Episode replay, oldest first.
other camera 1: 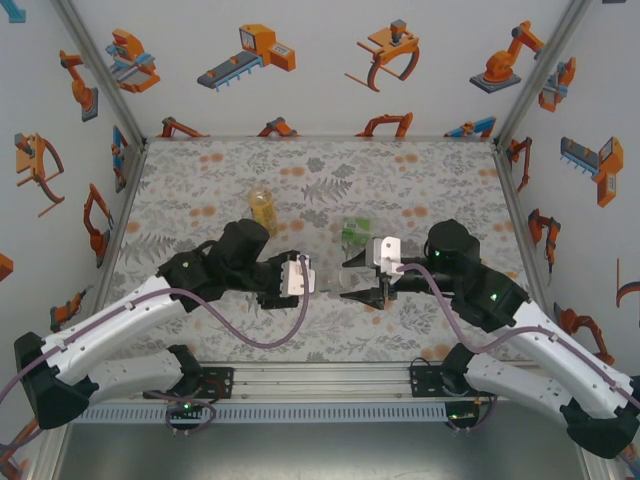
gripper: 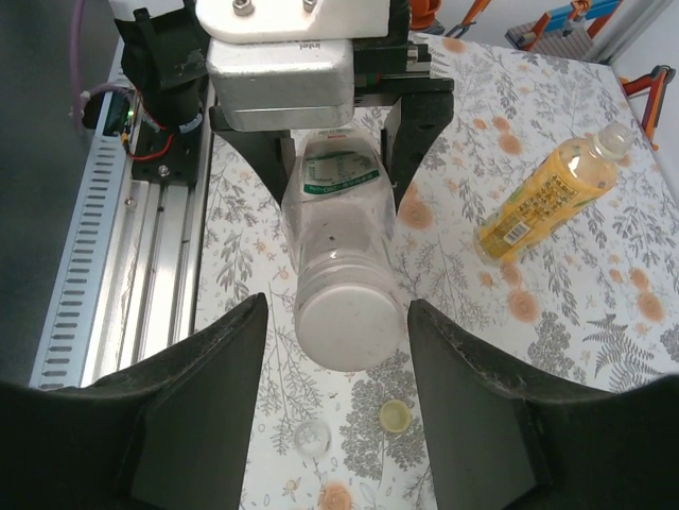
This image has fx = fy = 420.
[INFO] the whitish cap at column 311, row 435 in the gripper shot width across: 3.5 centimeters
